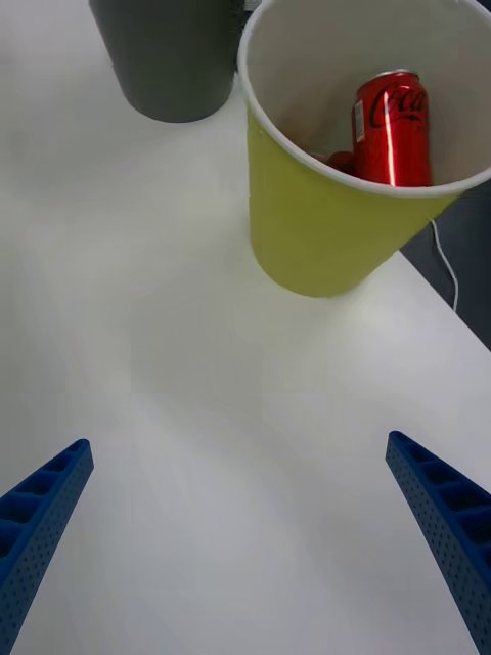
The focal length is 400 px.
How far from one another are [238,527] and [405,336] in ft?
0.902

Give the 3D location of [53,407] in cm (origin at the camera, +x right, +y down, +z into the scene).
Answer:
(-19.2, 7.9, 40.9)

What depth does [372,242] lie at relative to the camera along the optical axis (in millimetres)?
320

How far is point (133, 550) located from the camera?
37.4 cm

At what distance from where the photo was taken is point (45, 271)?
459 millimetres

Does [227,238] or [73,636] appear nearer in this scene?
[73,636]

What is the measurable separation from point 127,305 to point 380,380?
29.4 centimetres

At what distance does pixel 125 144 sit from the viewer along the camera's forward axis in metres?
0.525

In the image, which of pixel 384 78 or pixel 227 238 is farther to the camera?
pixel 227 238

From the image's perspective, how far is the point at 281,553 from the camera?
1.257 ft

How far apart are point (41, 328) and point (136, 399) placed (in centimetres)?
13.3

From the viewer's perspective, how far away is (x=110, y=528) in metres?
0.378

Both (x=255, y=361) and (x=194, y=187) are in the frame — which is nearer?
(x=255, y=361)

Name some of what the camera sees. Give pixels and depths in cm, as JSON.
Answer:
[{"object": "green bin", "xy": [306, 225], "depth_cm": 32.4}, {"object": "can", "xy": [391, 127], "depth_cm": 33.6}]

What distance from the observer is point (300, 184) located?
27.8 centimetres

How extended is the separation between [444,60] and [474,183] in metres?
0.165

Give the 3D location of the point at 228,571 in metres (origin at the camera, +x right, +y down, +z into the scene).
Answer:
(-0.012, 0.227, 0.375)

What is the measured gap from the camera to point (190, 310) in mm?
457
